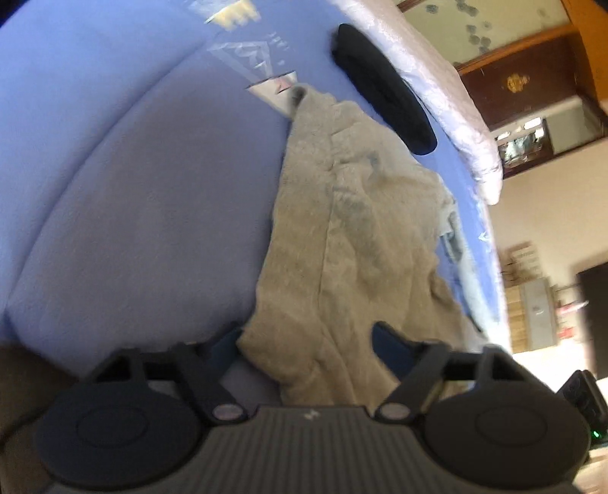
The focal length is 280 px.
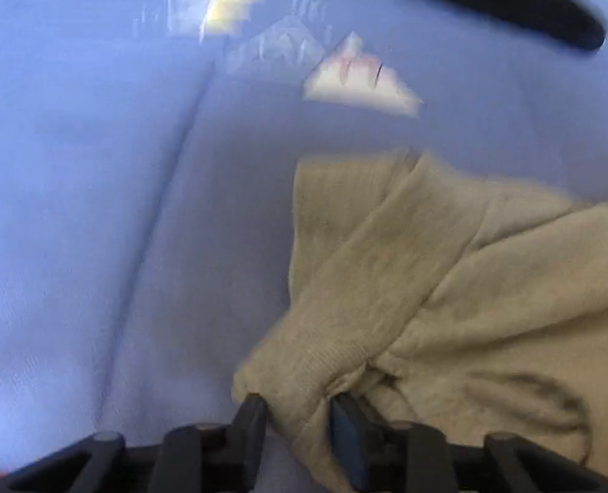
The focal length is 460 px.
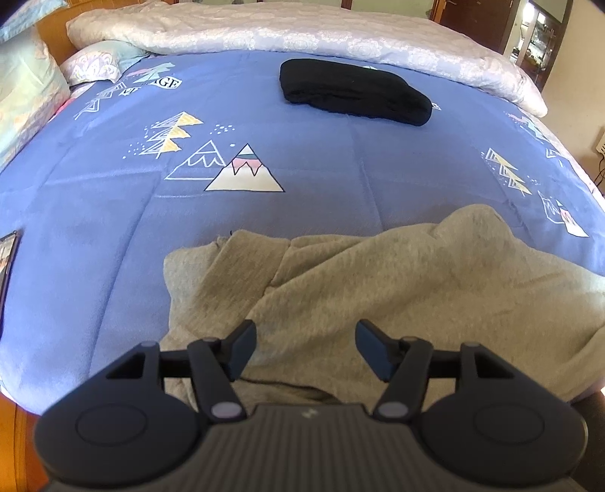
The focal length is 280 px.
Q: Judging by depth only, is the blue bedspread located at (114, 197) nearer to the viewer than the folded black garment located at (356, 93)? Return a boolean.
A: True
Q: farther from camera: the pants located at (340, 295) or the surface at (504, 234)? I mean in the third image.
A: surface at (504, 234)
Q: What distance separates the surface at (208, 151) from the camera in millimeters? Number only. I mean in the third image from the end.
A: 147
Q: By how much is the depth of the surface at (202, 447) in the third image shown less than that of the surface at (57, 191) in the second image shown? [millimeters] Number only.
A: 166
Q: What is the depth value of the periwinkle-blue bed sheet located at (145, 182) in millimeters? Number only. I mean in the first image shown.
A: 115
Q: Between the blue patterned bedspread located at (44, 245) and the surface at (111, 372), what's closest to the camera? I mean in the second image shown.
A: surface at (111, 372)
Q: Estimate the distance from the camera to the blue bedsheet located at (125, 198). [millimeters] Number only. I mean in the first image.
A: 106
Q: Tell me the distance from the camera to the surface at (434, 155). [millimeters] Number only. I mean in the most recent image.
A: 374
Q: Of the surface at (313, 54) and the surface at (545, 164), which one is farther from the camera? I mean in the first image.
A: surface at (545, 164)
